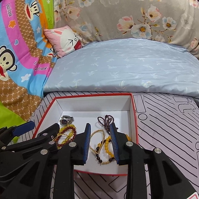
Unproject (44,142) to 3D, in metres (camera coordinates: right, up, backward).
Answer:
(-0.059, -0.045, -0.082)

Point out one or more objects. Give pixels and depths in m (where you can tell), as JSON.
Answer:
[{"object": "gold bead chain", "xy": [97, 134]}, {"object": "grey striped sheet", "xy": [168, 129], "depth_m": 0.193}, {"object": "yellow bead bracelet", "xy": [108, 146]}, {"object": "dark purple bead strand", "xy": [105, 121]}]

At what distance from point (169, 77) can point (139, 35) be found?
757mm

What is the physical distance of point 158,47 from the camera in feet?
2.074

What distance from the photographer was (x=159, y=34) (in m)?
0.667

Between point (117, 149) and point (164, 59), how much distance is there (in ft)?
1.998

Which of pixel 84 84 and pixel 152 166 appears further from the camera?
pixel 84 84

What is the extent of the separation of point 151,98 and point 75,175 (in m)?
0.311

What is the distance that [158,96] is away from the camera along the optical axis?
285 mm

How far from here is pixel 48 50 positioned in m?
0.644

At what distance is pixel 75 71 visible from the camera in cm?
45.0

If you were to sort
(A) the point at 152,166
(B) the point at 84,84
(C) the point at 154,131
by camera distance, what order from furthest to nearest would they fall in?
1. (B) the point at 84,84
2. (C) the point at 154,131
3. (A) the point at 152,166

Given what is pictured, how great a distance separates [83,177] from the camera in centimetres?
15.2

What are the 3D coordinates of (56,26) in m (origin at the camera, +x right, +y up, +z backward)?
(-0.453, 0.773, -0.699)

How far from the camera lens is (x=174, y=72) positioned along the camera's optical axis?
0.336m

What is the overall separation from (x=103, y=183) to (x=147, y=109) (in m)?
0.231

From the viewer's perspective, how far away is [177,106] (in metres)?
0.236

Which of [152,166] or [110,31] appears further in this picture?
[110,31]
